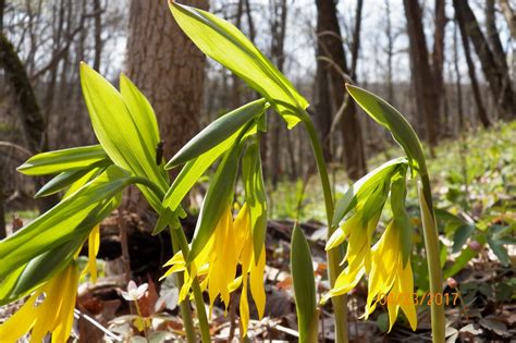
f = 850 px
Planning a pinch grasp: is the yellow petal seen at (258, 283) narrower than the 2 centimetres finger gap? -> Yes
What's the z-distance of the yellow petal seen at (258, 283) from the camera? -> 46.2 centimetres
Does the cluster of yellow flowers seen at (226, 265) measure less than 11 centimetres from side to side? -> Yes
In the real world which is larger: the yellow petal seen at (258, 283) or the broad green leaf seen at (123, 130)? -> The broad green leaf
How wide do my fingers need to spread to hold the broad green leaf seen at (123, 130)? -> 3.3 centimetres
